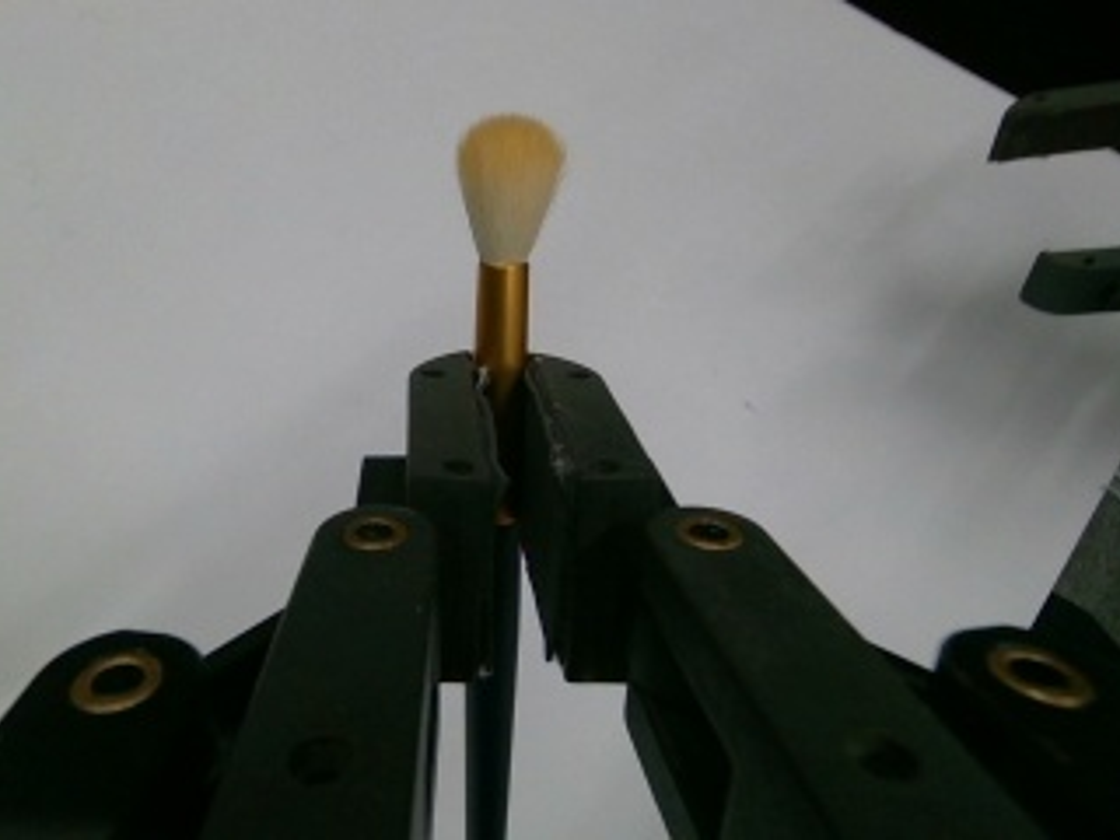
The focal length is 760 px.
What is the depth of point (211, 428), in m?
0.262
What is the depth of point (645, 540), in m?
0.074
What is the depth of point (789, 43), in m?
0.417
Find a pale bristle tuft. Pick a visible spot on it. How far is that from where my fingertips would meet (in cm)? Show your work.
Where the fingertips would meet: at (515, 470), depth ≈ 11.4 cm
Pale bristle tuft: at (509, 155), depth ≈ 8.2 cm
Forward = object depth - fingertip depth = 8.2 - 11.4 = -3.2 cm
Right of the fingertips ≈ -0.3 cm
Down from the fingertips ≈ -3.6 cm
Distance = sqrt(forward^2 + right^2 + down^2) = sqrt((-3.2)^2 + (-0.3)^2 + (-3.6)^2) = 4.8 cm
